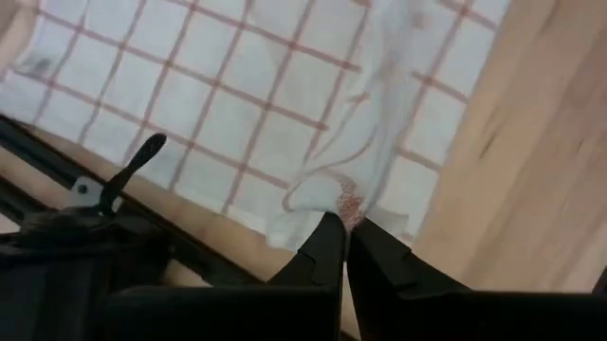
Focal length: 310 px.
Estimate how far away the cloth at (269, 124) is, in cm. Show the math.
Physical size ≈ 42.7 cm
Edges: (32, 124), (457, 124)
Size in pixels = 457 - 32 = 425 px
Distance from the camera = focal length * physical size / size in pixels = 310 * 42.7 / 425 = 31.1 cm
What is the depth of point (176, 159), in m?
0.30
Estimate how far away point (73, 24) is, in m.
0.32
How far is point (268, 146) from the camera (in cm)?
29.8
